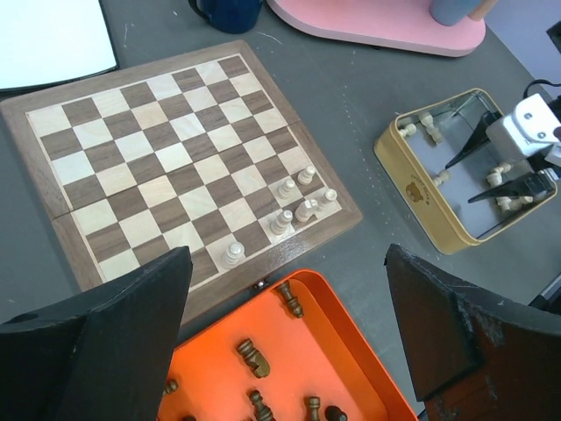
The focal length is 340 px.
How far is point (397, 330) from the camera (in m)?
0.38
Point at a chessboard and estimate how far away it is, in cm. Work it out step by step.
Location: (156, 157)
Edge pixels: (55, 228), (299, 119)
Span in pixels = sqrt((299 - 55)^2 + (228 - 119)^2) = 267 px
True span ≈ 28.6 cm
Depth = focal length * true span / span in pixels = 340 * 28.6 / 267 = 36.4 cm
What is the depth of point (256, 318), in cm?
34.8
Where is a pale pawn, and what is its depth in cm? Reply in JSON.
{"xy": [307, 174], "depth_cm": 38.3}
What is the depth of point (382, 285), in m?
0.40
